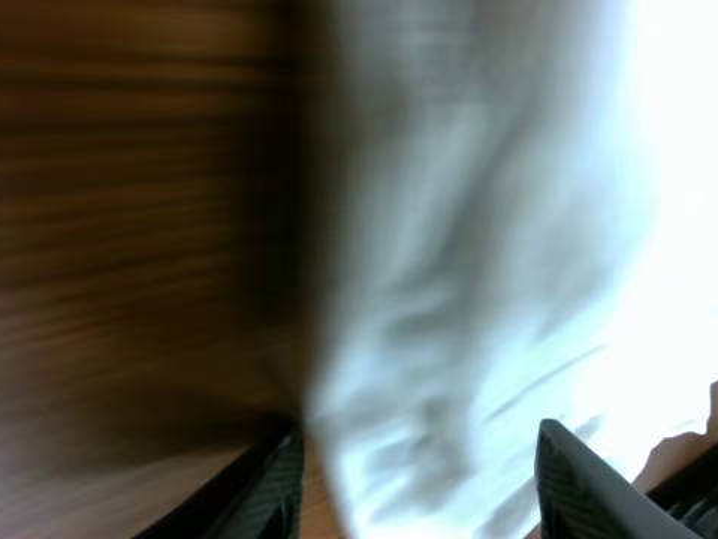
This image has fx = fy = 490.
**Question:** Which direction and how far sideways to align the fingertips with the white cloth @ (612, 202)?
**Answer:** 4.5 centimetres to the right

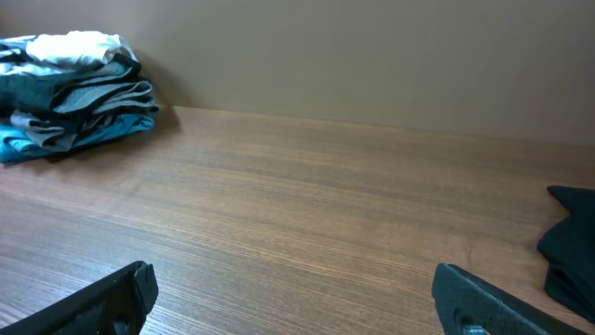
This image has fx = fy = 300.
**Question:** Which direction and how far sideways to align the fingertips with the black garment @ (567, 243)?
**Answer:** 28.5 centimetres to the right

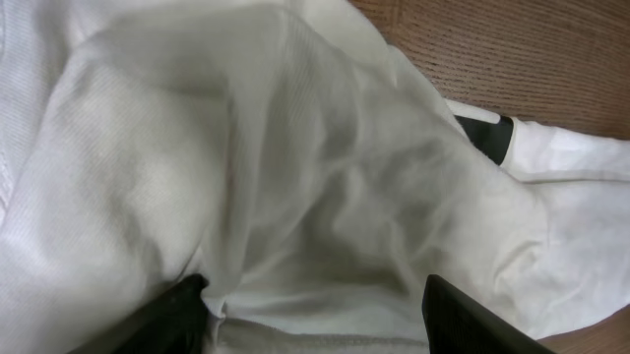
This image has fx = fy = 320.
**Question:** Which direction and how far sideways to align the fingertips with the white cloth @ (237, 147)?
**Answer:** 2.2 centimetres to the left

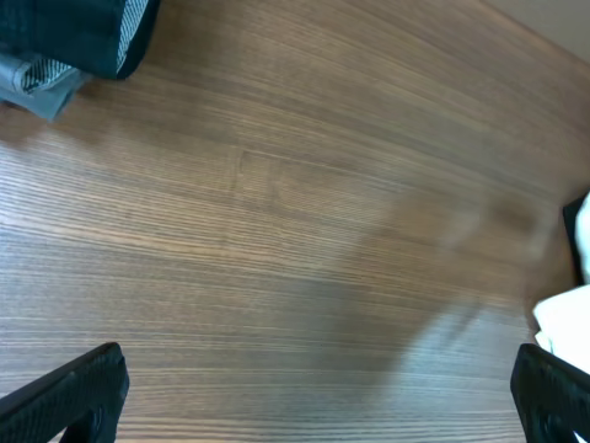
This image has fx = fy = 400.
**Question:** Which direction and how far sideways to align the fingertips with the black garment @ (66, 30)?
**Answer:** 12.2 centimetres to the left

